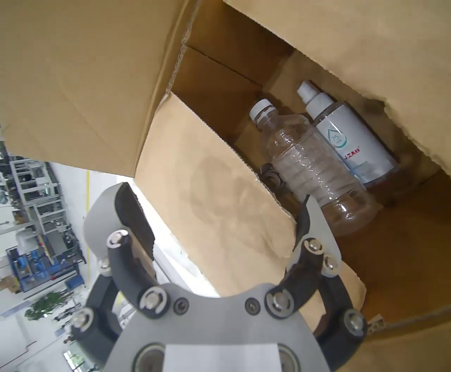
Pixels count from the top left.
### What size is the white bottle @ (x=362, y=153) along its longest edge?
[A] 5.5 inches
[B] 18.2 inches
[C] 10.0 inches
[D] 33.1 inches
[A]

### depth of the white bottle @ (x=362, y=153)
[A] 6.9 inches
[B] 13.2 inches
[A]

